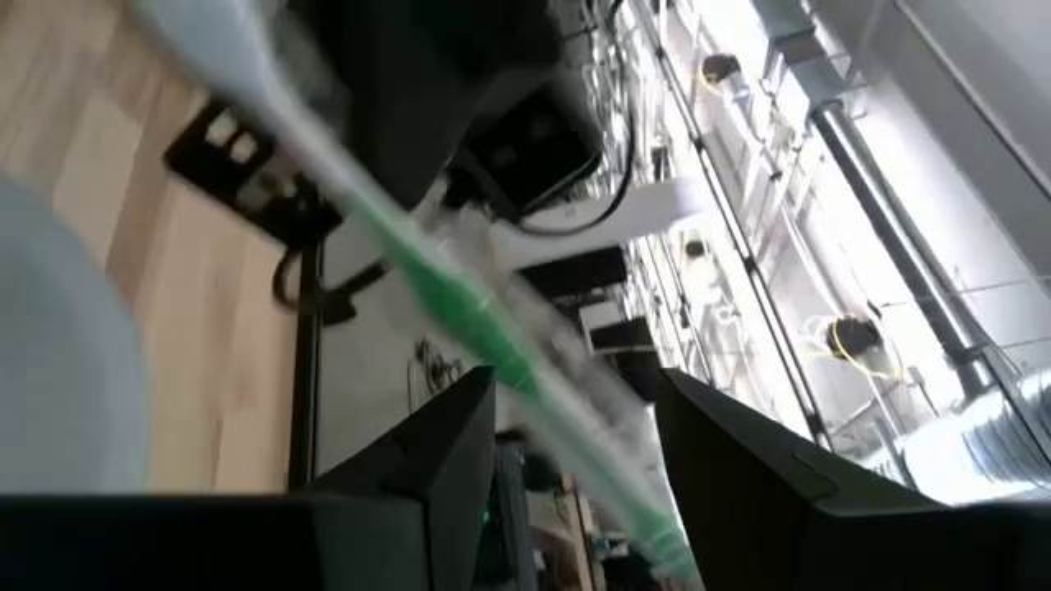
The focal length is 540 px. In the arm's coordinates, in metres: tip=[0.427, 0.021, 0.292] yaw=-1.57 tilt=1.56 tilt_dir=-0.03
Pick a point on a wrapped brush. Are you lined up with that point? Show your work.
Wrapped brush: pixel (495, 355)
Spot straight below the gripper: (151, 492)
Error right in the picture: about -0.008 m, after correcting for the viewing angle (in raw pixels, the point is right of the landing spot)
Error up in the picture: about 0.007 m
Picture right, in the arm's axes = (cos(yaw), sin(yaw)) = (cos(-1.57), sin(-1.57)) = (0.001, -1.000)
Picture up, in the arm's axes = (-sin(yaw), cos(yaw)) = (1.000, 0.001)
Move = error right * picture right + error up * picture up = -0.008 * (0.001, -1.000) + 0.007 * (1.000, 0.001) = (0.007, 0.008) m
Target = tip + move = (0.427, 0.021) + (0.007, 0.008) = (0.434, 0.029) m
Length of the move = sqrt(0.007^2 + 0.008^2) = 0.011 m
Lined up (within 0.02 m)? 0.011 < 0.02, so yes
